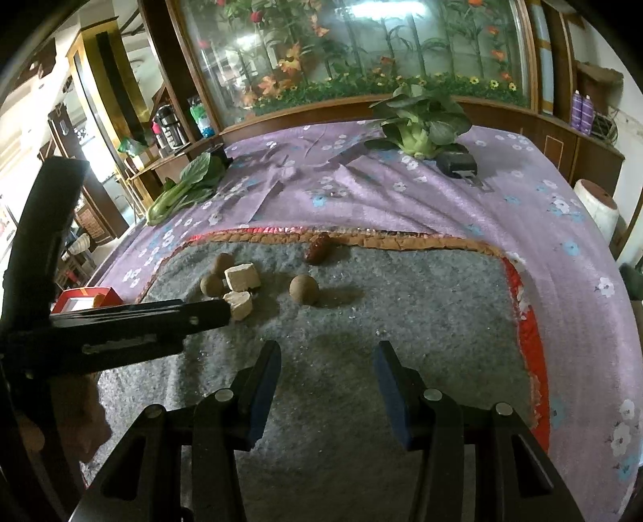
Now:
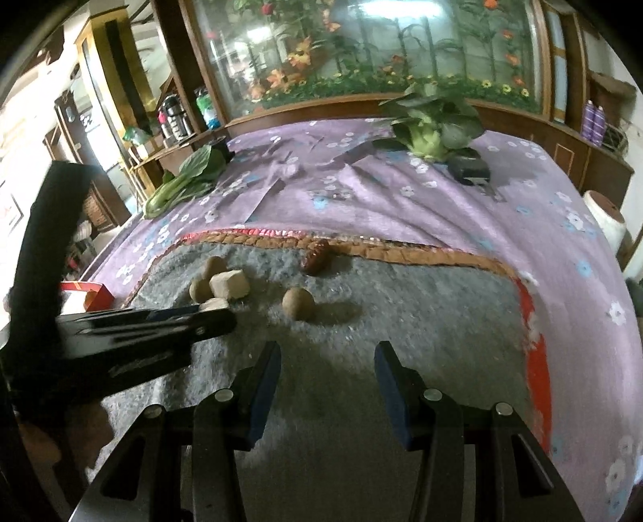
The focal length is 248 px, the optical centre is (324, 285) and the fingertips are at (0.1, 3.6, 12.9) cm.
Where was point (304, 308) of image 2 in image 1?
[309, 293]
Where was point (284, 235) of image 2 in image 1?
[287, 231]
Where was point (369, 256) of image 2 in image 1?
[366, 245]
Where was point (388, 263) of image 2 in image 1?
[384, 250]
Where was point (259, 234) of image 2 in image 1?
[263, 232]
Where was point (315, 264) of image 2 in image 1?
[317, 255]
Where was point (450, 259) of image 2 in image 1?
[440, 244]
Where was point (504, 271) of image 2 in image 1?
[492, 251]
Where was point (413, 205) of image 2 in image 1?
[406, 199]
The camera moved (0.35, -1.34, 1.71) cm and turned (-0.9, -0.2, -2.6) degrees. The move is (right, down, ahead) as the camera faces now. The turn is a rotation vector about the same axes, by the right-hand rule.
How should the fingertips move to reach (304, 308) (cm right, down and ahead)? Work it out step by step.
Match in image 1: (309, 293)
Lens distortion: small
Corrected for the turn = (309, 293) rotated by (0.9, 0.2, 2.6) degrees = (310, 288)
Shift in y = 288 - 308 = -20 px
Pixels from centre = 288 - 285 = 3 px
Depth = (focal length * move down - pixels from centre * move ahead) / shift = (248 * (-1.34) - 3 * 1.71) / (-20) = (-332.32 - 5.13) / (-20) = -337.45 / (-20) = 16.9 cm
Right of the camera = (x - centre x) * depth / focal length = (304 - 324) * 16.9 / 248 = -1.4 cm
Down from the camera = (y - centre y) * depth / focal length = (308 - 285) * 16.9 / 248 = 1.6 cm
Offset = (right, down, depth) - fingertips = (-1.4, 1.6, 16.9) - (0.1, 3.6, 12.9) = (-1.5, -2.0, 4.0) cm
Between the fingers? no
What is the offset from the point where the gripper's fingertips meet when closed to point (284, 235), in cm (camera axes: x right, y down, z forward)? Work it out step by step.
Match in image 1: (287, 231)
Lens distortion: small
Corrected for the turn = (287, 231) rotated by (0.9, 0.2, 2.6) degrees = (290, 225)
Shift in y = 225 - 235 = -10 px
Pixels from centre = 225 - 285 = -60 px
Depth = (focal length * move down - pixels from centre * move ahead) / shift = (248 * (-1.34) - (-60) * 1.71) / (-10) = (-332.32 - (-102.6)) / (-10) = -229.72 / (-10) = 23.0 cm
Right of the camera ≈ -3.8 cm
Down from the camera ≈ -4.8 cm
Offset = (right, down, depth) - fingertips = (-3.8, -4.8, 23.0) - (0.1, 3.6, 12.9) = (-3.9, -8.4, 10.1) cm
Between the fingers? no
